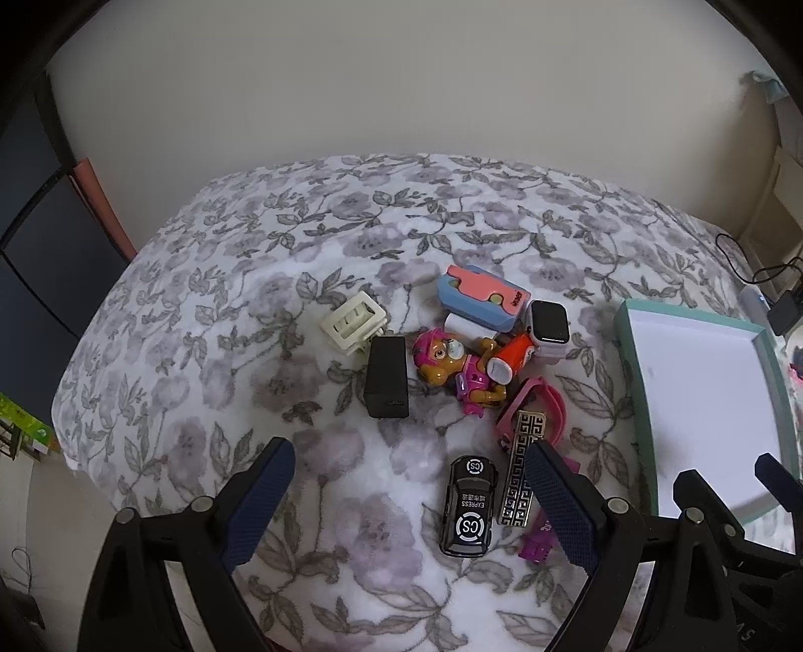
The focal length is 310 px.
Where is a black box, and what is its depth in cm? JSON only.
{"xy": [386, 379], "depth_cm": 21.3}
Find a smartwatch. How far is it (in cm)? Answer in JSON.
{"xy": [547, 320], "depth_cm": 22.0}
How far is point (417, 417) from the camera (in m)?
0.236
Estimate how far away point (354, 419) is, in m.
0.240
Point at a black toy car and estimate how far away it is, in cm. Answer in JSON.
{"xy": [472, 476], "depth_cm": 19.2}
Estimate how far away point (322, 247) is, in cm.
34.0
